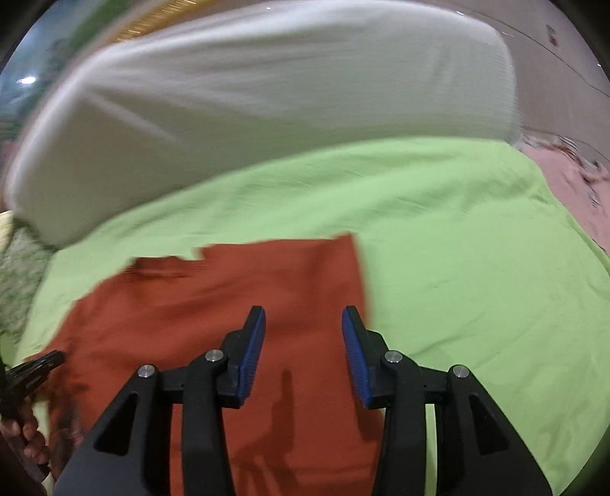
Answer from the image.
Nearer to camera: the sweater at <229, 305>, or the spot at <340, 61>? sweater at <229, 305>
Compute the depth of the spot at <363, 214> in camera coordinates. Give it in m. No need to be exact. 0.25
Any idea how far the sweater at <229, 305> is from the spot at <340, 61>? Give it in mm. 349
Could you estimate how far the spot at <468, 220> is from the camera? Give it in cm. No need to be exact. 22
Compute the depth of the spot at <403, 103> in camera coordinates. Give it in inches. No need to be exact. 12
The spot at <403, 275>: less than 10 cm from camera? No
